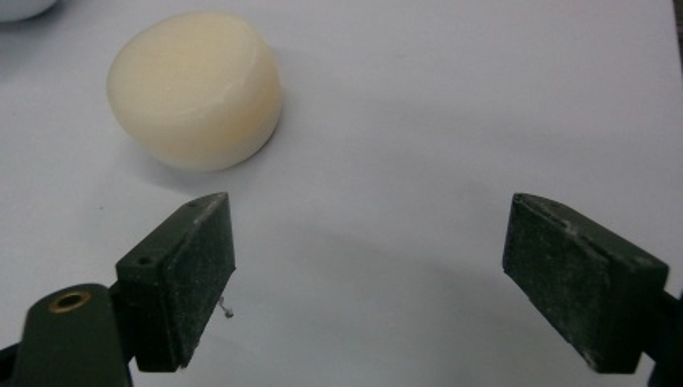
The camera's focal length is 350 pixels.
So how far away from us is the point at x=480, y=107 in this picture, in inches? Approx. 5.9 in.
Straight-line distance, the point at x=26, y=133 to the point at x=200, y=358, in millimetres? Approx. 150 mm.
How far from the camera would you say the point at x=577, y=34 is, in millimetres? Approx. 162 mm.
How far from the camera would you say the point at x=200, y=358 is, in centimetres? Approx. 11.5 cm.
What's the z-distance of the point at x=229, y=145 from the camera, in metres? Approx. 0.134 m.
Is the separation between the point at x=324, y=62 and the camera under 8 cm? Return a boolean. False
